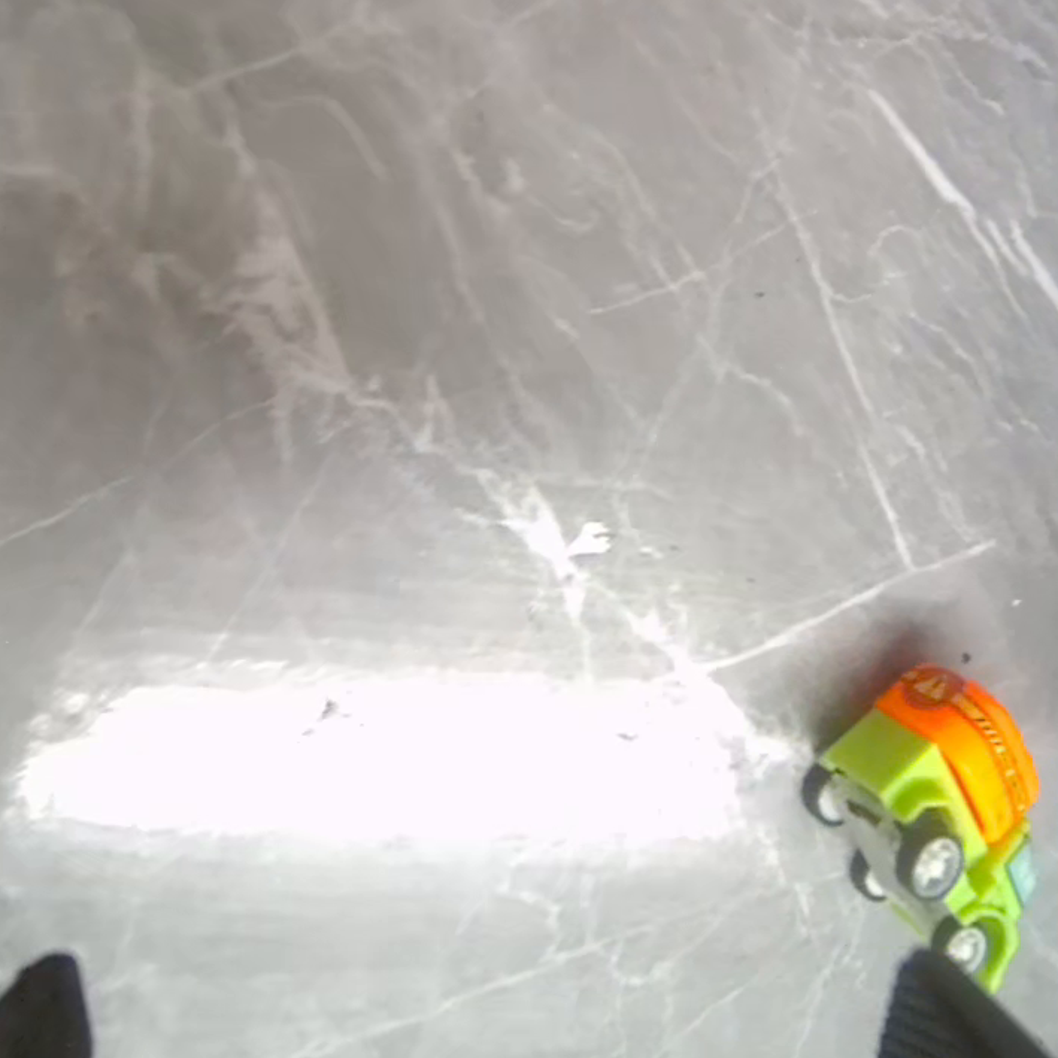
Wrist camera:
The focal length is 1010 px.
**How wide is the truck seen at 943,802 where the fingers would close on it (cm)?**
Something like 4.5 cm.

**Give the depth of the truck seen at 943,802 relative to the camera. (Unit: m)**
Roughly 0.186 m.

